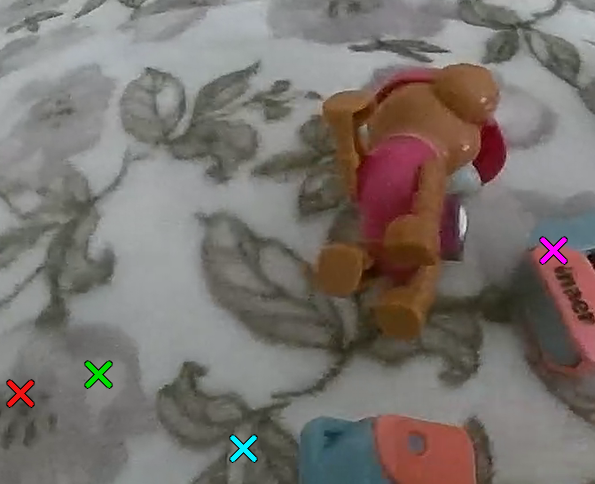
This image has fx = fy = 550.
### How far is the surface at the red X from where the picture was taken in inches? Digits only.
5.7

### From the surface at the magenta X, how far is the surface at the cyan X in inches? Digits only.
3.7

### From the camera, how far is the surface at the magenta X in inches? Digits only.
5.0

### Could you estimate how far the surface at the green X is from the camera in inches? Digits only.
5.7

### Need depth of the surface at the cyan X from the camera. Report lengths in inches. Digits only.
5.0

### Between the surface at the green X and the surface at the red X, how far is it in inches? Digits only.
1.1

